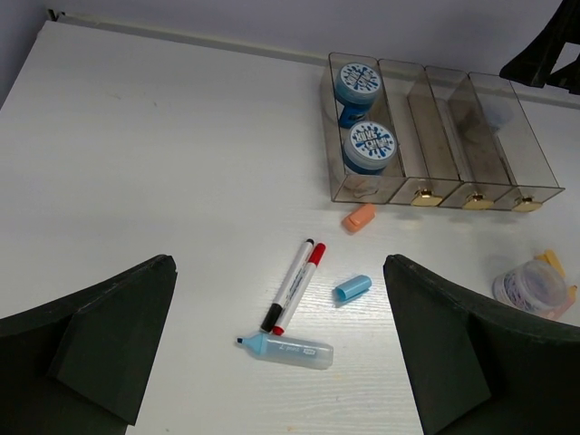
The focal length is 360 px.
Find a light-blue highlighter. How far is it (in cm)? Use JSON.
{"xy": [292, 350], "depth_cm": 36.8}
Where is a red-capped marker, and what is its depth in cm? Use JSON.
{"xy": [306, 279], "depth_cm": 41.1}
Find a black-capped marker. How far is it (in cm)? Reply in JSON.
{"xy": [288, 288], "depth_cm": 40.1}
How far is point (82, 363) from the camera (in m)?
0.09
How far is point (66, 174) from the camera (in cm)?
42.2
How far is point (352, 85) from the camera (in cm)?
48.6
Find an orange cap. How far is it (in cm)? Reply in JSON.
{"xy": [359, 217], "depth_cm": 45.4}
